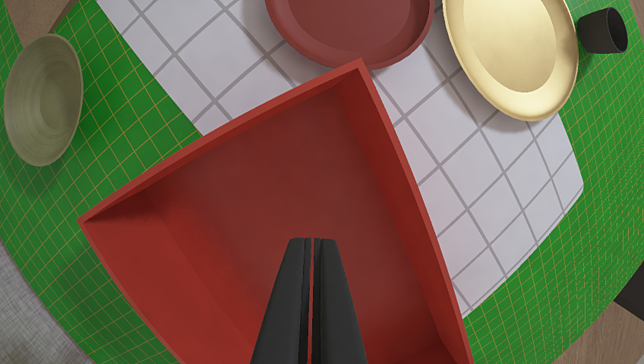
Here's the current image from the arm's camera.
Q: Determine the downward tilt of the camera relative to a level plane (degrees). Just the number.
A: 77
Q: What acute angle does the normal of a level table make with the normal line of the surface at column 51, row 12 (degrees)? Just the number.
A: 8
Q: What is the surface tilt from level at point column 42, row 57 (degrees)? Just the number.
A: 45
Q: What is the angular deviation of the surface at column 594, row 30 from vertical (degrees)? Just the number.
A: 3
